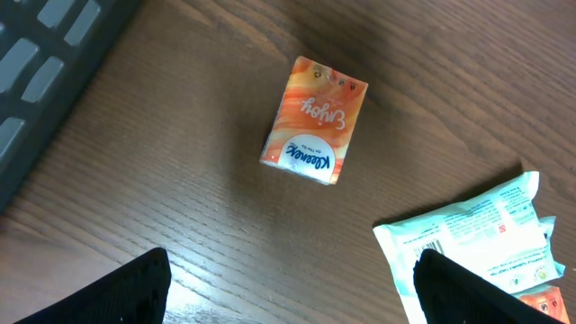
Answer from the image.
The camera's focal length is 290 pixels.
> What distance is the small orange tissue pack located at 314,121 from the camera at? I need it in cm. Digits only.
19.2
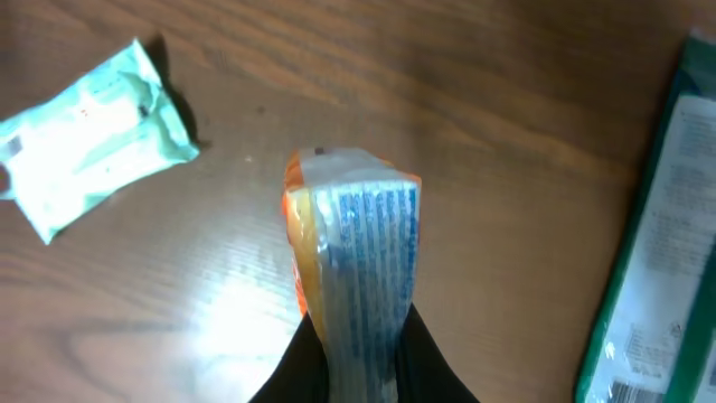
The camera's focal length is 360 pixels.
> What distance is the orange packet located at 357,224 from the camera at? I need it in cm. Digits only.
6.7
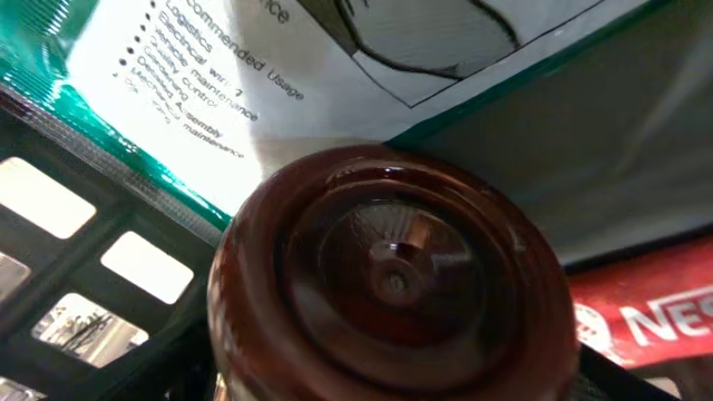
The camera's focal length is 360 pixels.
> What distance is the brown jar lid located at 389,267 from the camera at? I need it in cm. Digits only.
7.5
